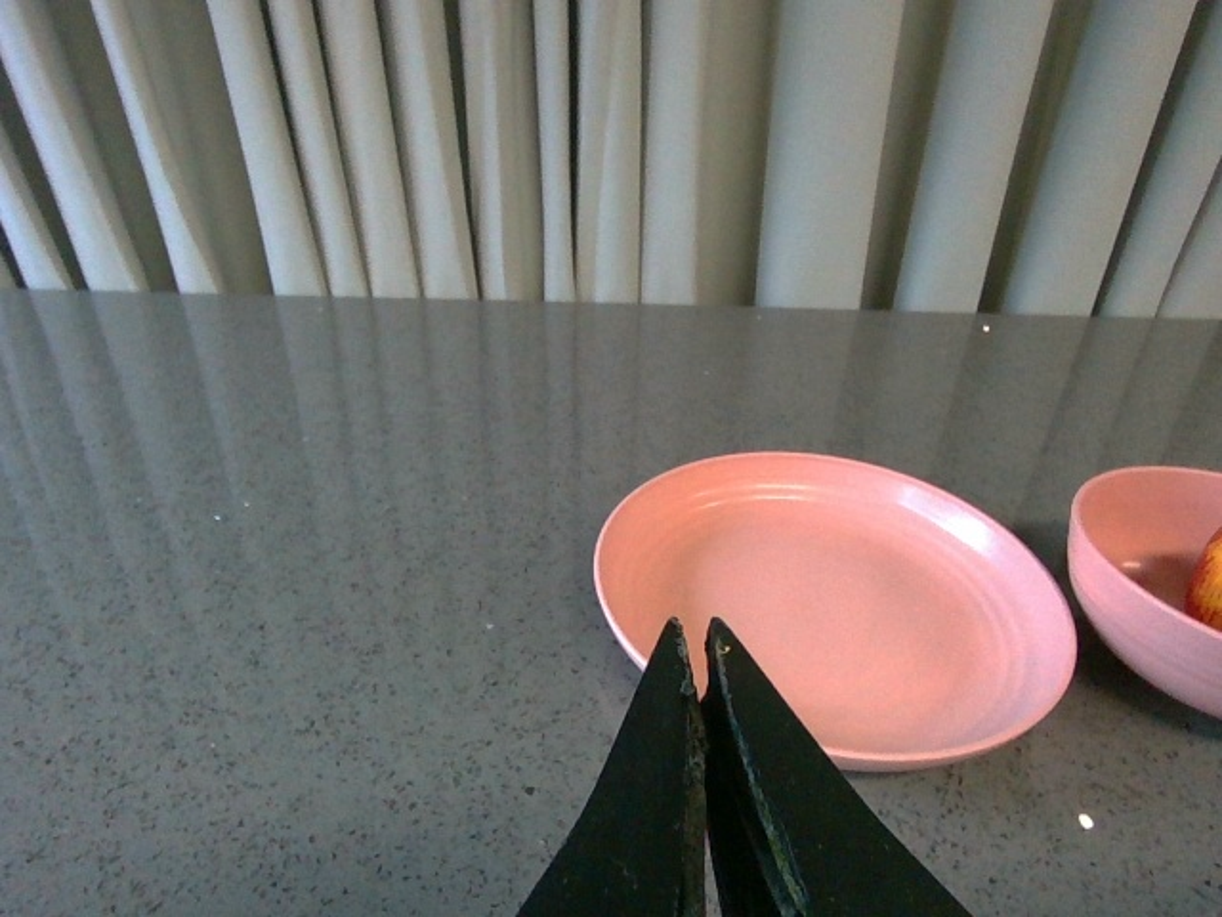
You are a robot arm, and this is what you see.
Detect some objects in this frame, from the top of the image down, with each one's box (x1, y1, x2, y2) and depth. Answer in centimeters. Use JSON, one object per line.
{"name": "white curtain", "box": [0, 0, 1222, 317], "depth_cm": 64.7}
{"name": "pink plate", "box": [594, 453, 1077, 770], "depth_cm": 32.5}
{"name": "pink bowl", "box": [1067, 466, 1222, 718], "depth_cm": 34.6}
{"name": "red yellow apple", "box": [1186, 529, 1222, 630], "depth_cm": 29.7}

